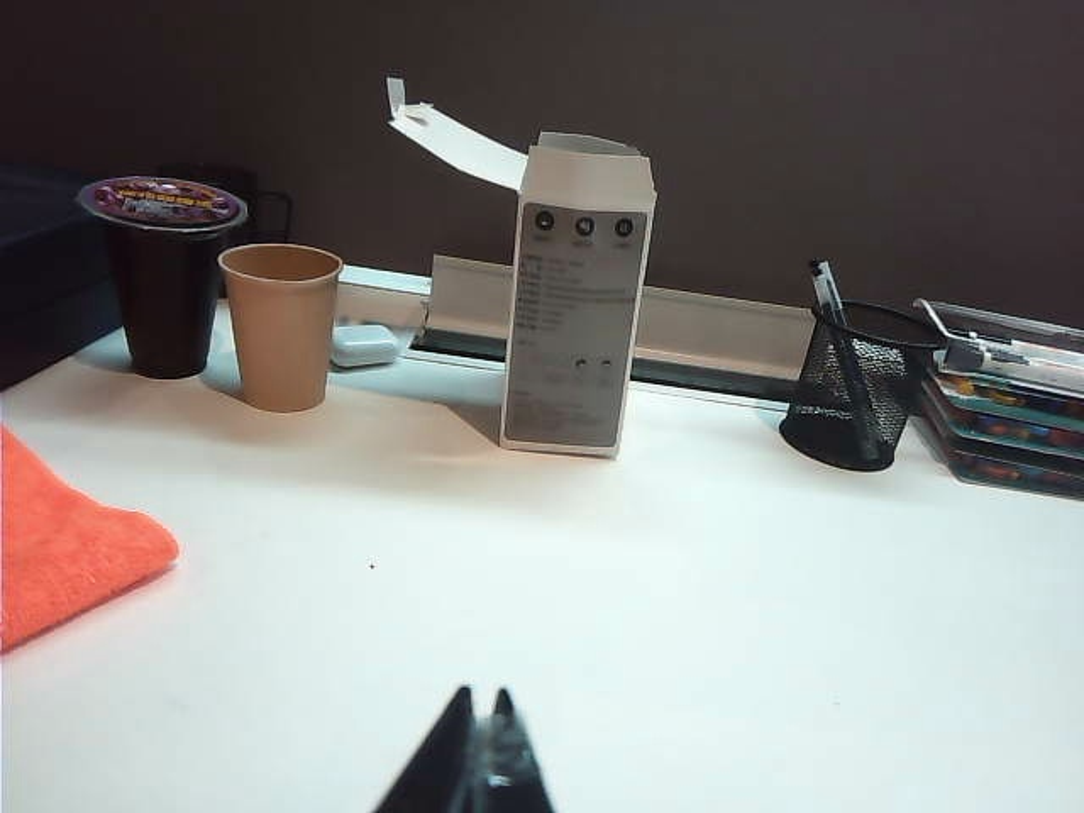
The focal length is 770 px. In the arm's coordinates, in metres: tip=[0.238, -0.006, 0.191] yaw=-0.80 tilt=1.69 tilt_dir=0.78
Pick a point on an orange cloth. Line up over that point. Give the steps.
Orange cloth: at (77, 551)
Spot straight below the gripper: below the image
Offset right in the image: about -0.187 m
Offset up in the image: about 0.211 m
Image right, in the arm's axes = (cos(yaw), sin(yaw)) = (cos(-0.80), sin(-0.80)) = (0.697, -0.717)
Image up, in the arm's axes = (-sin(yaw), cos(yaw)) = (0.717, 0.697)
Move = offset right * image right + offset up * image up = -0.187 * (0.697, -0.717) + 0.211 * (0.717, 0.697) = (0.021, 0.281) m
Goal = tip + move = (0.238, -0.006) + (0.021, 0.281) = (0.259, 0.275) m
Length of the move = sqrt(0.021^2 + 0.281^2) = 0.282 m
Lined up before the move (within 0.02 m)? 0.282 >= 0.02, so no
